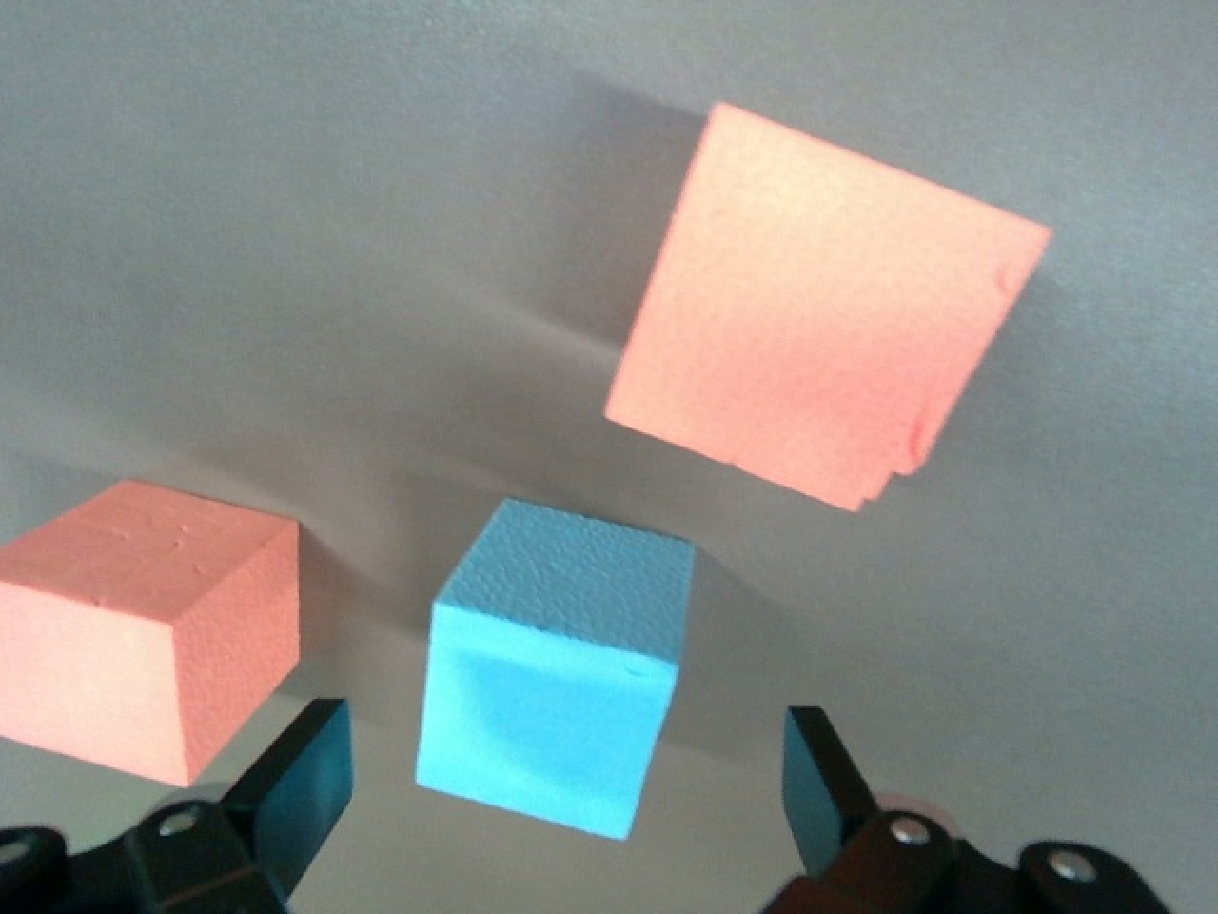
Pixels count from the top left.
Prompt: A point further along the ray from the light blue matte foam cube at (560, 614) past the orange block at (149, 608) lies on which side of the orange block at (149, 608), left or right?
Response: left

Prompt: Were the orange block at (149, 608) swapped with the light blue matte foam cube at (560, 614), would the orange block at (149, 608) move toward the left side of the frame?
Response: no

